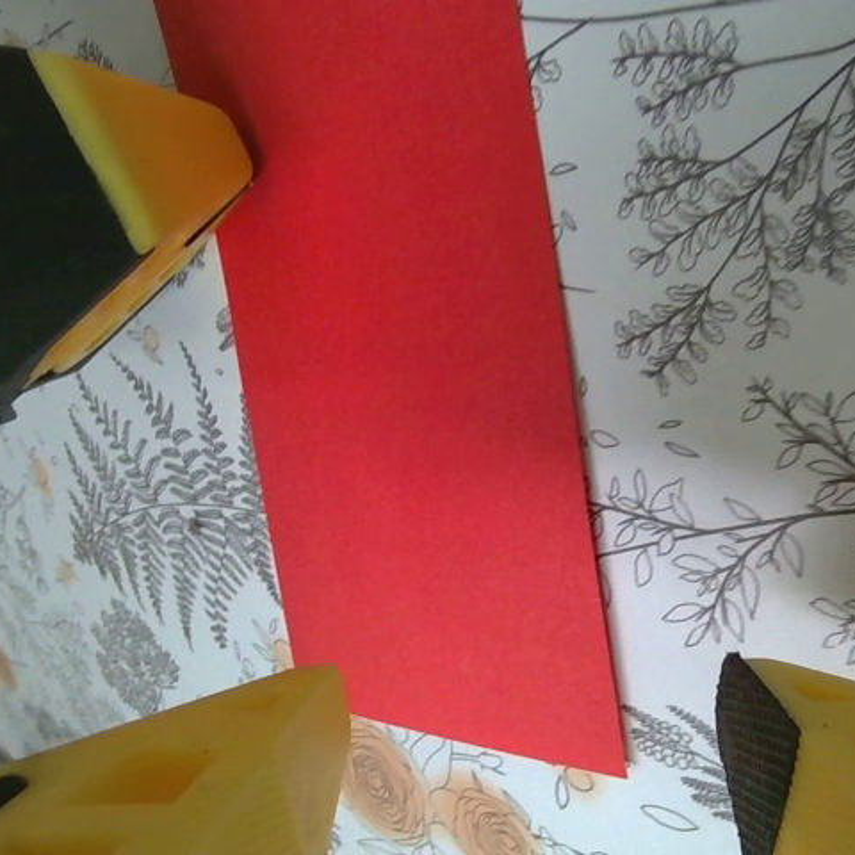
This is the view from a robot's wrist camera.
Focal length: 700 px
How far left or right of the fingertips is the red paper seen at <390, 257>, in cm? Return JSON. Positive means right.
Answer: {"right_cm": -3}
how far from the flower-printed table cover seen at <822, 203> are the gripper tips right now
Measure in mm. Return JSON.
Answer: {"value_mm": 75}
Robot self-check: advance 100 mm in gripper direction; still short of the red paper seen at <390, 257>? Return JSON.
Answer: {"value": false}
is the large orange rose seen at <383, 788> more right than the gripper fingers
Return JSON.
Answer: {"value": false}
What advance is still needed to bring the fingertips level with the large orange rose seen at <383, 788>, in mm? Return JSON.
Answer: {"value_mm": 61}
